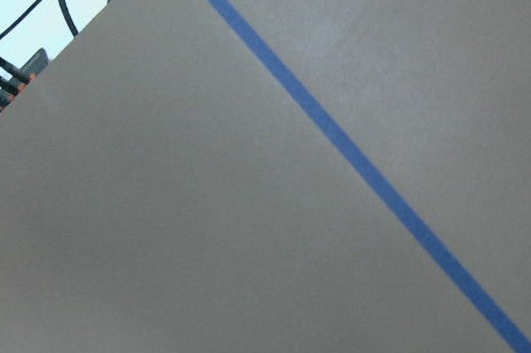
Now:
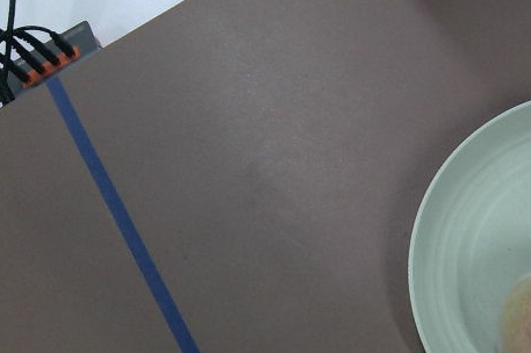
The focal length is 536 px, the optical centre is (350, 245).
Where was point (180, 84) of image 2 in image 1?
out of view
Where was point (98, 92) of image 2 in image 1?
out of view
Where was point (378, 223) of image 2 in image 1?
out of view
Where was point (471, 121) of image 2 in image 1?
out of view
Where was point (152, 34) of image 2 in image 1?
out of view
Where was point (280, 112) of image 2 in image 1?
out of view
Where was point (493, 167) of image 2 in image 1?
out of view
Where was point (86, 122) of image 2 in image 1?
out of view
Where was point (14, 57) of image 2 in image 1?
out of view
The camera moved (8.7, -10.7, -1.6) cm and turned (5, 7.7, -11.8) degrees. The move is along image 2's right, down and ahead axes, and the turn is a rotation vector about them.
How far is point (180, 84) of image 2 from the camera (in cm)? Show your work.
Same point in image 1: out of view, so can't triangulate
Depth ≈ 38.1 cm
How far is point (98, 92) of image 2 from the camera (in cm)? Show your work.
Same point in image 1: out of view, so can't triangulate
Depth ≈ 38.5 cm
